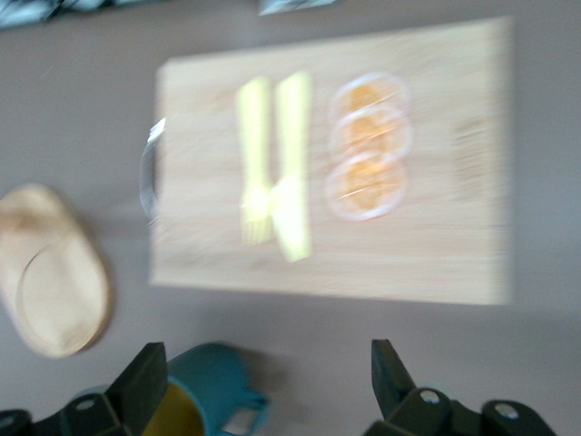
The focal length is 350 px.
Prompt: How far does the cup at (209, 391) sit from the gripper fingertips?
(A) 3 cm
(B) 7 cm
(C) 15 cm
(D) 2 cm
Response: (C)

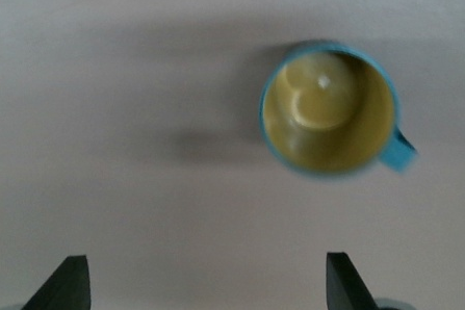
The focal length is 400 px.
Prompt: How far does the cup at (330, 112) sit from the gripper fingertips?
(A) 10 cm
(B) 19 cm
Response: (B)

